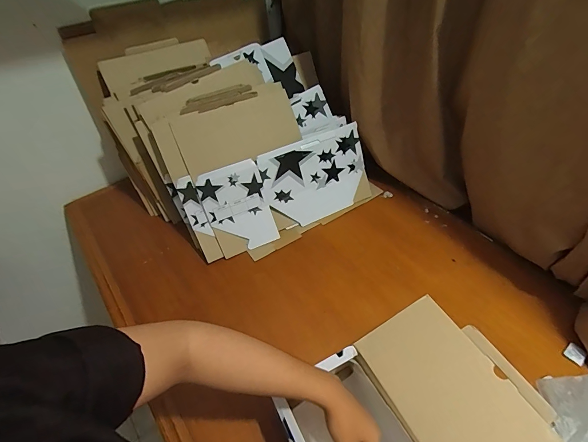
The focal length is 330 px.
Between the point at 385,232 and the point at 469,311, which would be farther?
the point at 385,232

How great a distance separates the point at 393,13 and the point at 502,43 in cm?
20.9

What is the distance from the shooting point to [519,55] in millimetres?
500

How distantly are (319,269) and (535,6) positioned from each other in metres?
0.568

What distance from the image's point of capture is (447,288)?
2.286 ft

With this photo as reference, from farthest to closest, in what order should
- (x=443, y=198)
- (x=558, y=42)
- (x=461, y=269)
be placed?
(x=443, y=198) > (x=461, y=269) > (x=558, y=42)

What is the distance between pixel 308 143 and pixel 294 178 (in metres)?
0.088

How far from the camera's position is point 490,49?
0.533 m

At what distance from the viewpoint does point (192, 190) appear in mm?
711

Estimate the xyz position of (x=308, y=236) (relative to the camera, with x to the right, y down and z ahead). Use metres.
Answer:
(0.036, 0.037, 0.800)

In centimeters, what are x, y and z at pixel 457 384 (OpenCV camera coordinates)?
(23.1, 23.1, 46.0)

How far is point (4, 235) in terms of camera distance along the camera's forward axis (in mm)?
858

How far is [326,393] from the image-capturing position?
40.8cm

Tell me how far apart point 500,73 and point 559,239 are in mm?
327

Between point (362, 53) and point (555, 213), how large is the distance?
491mm

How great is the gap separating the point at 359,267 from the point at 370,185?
10.06 inches

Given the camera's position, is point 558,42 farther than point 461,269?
No

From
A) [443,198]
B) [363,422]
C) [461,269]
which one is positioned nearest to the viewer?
[363,422]

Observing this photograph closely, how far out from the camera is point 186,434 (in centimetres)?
52.4

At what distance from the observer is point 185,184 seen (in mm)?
706

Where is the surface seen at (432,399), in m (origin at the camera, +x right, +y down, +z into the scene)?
(0.196, 0.253, 0.462)

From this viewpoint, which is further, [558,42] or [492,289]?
[492,289]

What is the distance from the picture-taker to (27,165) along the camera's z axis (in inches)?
32.40
